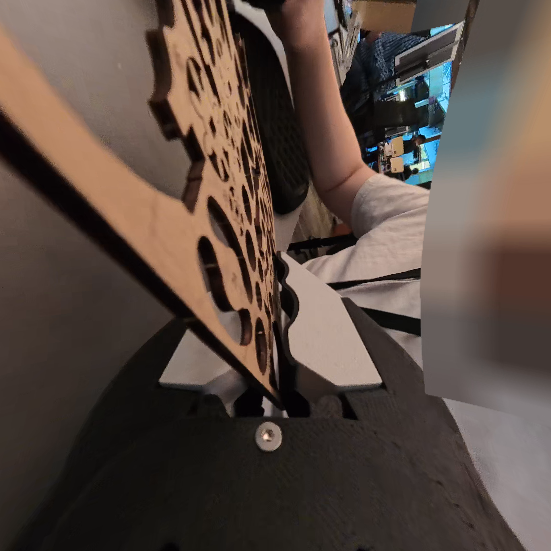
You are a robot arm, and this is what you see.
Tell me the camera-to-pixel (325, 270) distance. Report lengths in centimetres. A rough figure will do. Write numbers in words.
thirty-two centimetres

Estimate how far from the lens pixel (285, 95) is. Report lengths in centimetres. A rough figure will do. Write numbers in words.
twenty-eight centimetres

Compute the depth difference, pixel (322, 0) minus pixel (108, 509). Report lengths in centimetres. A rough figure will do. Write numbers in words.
twenty centimetres

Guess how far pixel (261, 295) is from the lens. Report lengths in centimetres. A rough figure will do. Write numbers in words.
eight centimetres

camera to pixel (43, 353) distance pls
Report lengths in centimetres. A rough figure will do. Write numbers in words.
nine centimetres

